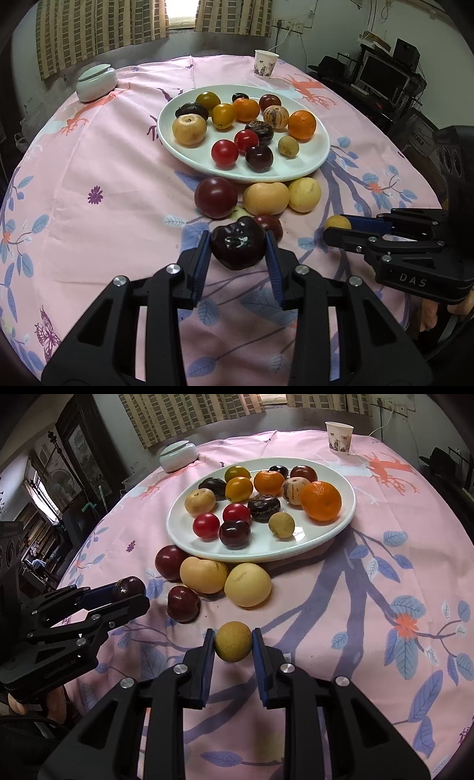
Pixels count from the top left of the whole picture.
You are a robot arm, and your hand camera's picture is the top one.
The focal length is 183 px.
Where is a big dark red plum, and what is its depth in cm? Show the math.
Location: (216, 196)
Endpoints: (195, 190), (235, 206)
Size in the image = √((235 - 195)² + (206 - 190)²) = 43 px
True size ≈ 4.0 cm
Distance from the camera = focal length × true size / size in the image = 183 × 4.0 / 43 = 17.0 cm
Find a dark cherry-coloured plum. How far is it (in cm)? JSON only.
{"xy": [239, 245], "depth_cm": 10.5}
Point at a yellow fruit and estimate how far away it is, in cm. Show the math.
Location: (304, 194)
Endpoints: (304, 177), (305, 213)
Size in the image = √((305 - 304)² + (213 - 177)²) = 36 px
True size ≈ 3.7 cm
Distance from the camera = focal length × true size / size in the image = 183 × 3.7 / 36 = 18.8 cm
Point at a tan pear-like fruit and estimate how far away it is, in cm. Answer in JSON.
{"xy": [266, 197], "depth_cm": 16.4}
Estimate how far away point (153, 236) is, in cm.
15.9
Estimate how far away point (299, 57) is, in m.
1.07
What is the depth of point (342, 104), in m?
0.40
